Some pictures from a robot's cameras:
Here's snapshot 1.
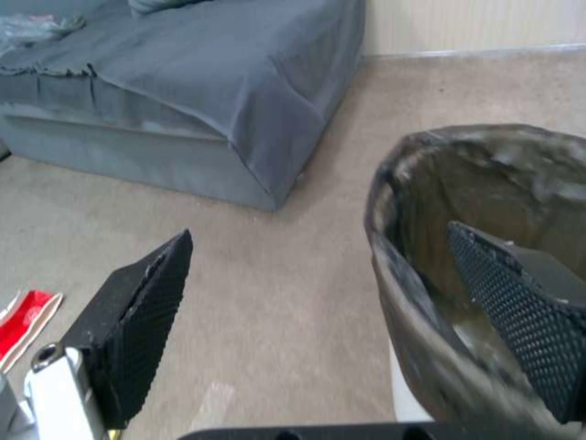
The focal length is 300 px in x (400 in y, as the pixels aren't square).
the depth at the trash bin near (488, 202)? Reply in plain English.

About 14in.

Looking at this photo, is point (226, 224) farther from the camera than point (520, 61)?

No

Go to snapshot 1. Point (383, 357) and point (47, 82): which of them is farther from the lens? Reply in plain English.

Point (47, 82) is further away.

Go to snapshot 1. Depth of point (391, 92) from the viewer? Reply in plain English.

I'd say 41in.

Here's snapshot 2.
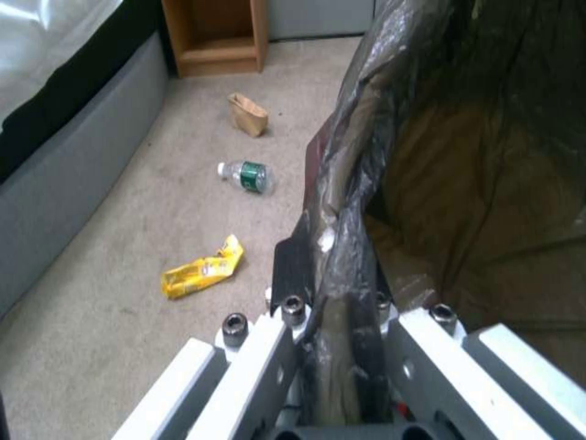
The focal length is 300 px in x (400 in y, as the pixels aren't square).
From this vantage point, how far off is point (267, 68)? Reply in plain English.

53in from the camera.

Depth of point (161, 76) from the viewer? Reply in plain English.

47in from the camera.

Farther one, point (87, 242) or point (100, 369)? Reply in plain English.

Point (87, 242) is farther.

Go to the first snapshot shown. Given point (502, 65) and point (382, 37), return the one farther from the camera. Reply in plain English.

The more distant is point (382, 37).

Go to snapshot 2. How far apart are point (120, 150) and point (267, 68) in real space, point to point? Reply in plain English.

It's about 27in.

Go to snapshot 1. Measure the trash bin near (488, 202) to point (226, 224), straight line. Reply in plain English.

About 23in.

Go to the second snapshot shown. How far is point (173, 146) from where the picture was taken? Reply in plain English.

I'd estimate 41in.

